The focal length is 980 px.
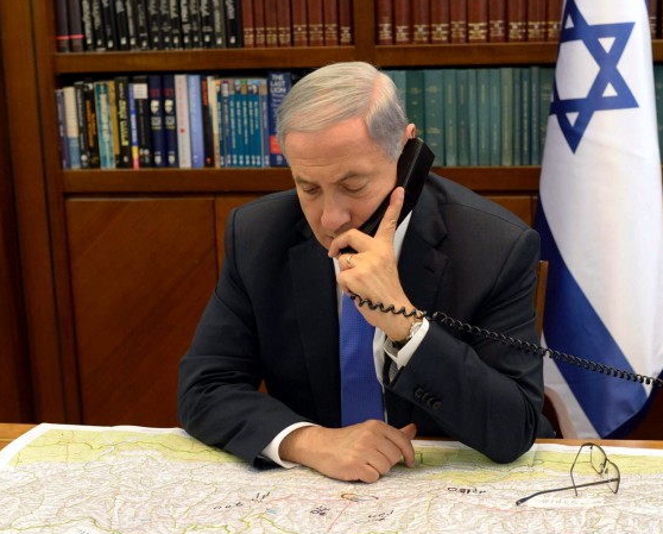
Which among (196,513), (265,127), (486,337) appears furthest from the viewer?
(265,127)

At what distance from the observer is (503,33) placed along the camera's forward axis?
121 inches

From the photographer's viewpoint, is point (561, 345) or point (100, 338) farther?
point (100, 338)

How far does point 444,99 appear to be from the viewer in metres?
3.15

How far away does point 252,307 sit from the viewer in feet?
6.36

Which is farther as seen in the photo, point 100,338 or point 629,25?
point 100,338

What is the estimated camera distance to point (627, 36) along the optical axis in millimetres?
2727

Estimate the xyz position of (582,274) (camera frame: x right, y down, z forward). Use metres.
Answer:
(0.73, 0.02, 2.84)

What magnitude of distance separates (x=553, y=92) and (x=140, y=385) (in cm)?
175

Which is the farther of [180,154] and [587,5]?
[180,154]

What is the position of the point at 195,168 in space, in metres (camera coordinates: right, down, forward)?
(-0.46, -0.33, 3.29)

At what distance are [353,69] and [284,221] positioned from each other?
0.39 meters

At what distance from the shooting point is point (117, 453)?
64.2 inches

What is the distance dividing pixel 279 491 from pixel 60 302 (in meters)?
2.20

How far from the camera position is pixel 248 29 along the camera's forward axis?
320cm

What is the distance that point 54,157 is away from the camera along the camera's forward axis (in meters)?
3.36

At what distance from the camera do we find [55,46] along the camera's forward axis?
10.9ft

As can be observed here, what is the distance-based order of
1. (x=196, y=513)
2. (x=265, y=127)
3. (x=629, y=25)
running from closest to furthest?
1. (x=196, y=513)
2. (x=629, y=25)
3. (x=265, y=127)

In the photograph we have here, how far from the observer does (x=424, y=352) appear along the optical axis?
63.6 inches

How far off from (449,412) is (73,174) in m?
2.10

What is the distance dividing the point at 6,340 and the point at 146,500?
2197 mm

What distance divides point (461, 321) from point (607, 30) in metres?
1.32

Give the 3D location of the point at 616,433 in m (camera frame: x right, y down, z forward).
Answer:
(0.83, 0.48, 2.84)
